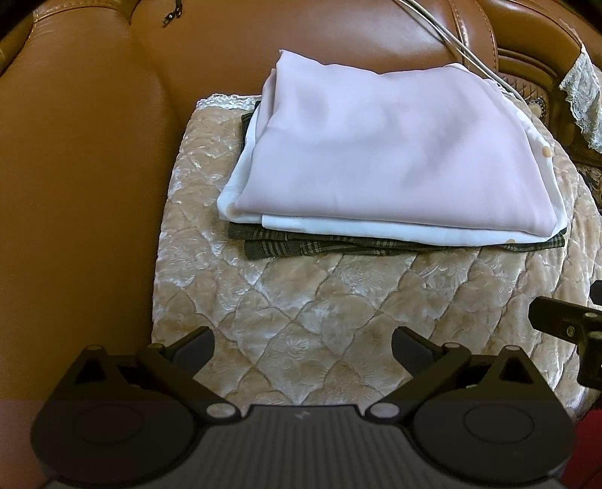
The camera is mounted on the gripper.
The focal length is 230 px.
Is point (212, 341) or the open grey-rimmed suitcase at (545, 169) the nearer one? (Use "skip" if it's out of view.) skip
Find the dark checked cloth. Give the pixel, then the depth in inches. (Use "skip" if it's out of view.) (301, 245), 6.5in
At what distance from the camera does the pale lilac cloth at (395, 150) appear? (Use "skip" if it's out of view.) In camera coordinates, the pale lilac cloth at (395, 150) has a depth of 5.9in.
